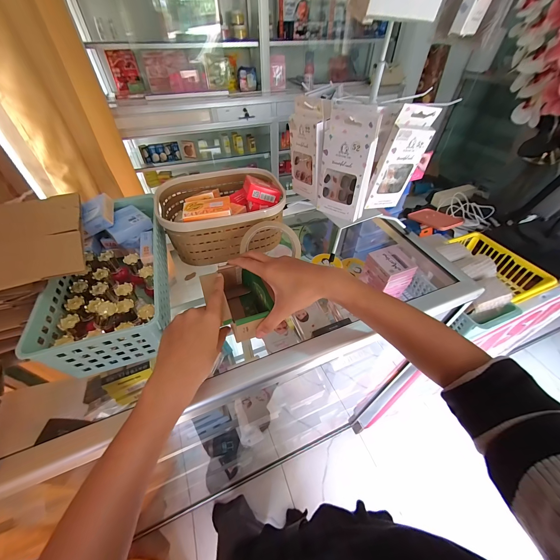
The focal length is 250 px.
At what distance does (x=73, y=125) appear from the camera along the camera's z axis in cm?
80.8

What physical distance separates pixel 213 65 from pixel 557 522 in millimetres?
2085

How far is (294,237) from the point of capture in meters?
0.396

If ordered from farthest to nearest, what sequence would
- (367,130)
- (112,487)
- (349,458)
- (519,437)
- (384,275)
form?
(349,458) → (384,275) → (367,130) → (519,437) → (112,487)

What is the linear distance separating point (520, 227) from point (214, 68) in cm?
177.6

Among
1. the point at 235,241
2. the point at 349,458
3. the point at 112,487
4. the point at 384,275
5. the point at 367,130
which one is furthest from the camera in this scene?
the point at 349,458

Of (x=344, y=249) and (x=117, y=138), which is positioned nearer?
(x=344, y=249)

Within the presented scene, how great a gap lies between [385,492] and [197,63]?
2465 millimetres

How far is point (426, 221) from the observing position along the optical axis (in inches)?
33.86

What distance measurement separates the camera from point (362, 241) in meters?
0.727

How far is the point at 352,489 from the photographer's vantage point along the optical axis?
1044 millimetres

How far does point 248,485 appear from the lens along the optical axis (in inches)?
41.11

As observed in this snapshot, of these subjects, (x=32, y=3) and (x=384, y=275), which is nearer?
(x=384, y=275)

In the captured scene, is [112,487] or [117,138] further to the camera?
[117,138]

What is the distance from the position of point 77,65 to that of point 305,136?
3.767 feet

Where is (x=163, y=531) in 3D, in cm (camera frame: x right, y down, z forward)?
(-44.0, 95.0, 93.9)

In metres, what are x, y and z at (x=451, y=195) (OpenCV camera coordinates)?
(0.648, -0.320, 0.939)

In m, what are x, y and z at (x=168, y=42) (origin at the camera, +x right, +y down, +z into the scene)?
(-0.645, -1.376, 1.439)

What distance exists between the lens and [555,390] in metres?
1.225

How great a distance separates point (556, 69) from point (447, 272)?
0.767 meters

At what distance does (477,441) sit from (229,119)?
1740 mm

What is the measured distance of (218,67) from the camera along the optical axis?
59.45 inches

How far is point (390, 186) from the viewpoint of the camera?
397 millimetres
